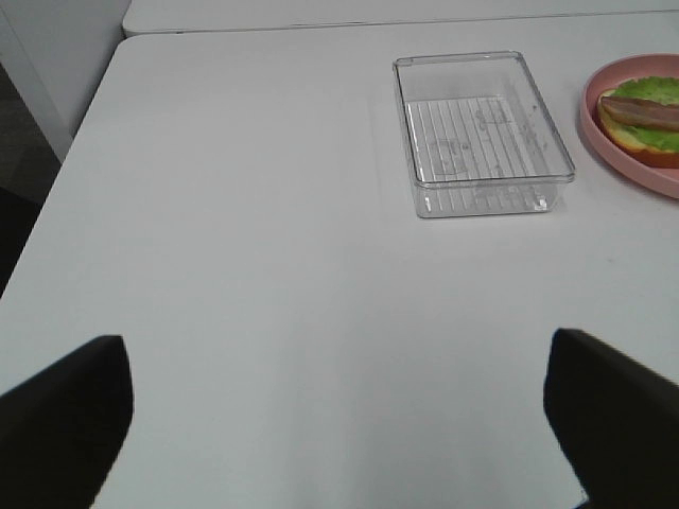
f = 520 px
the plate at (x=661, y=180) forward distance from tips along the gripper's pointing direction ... 13.3 in
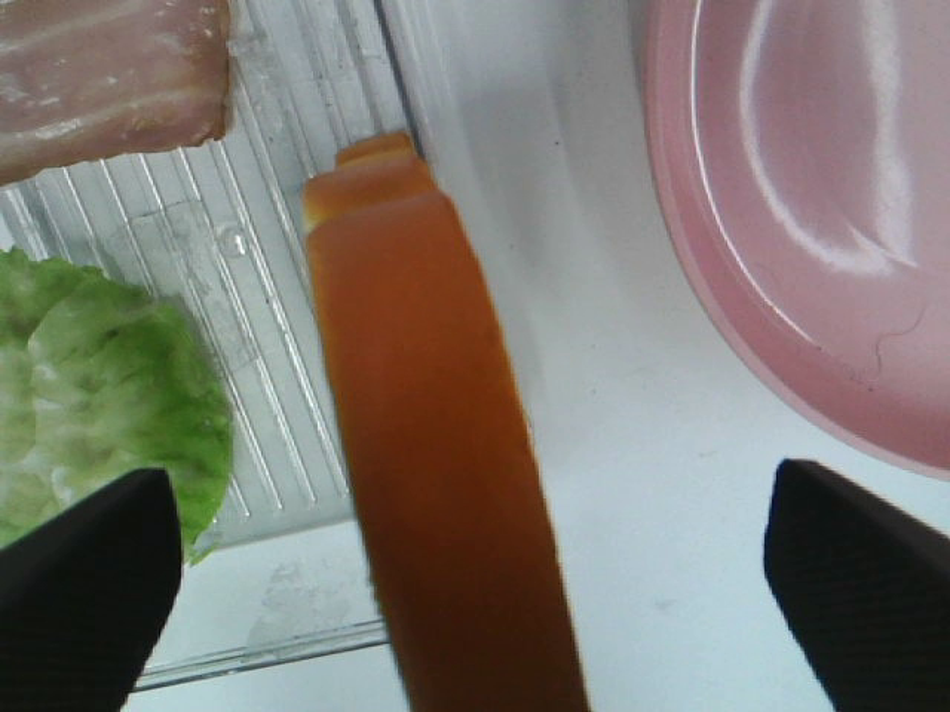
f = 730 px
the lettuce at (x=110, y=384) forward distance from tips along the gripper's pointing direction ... 3.3 in
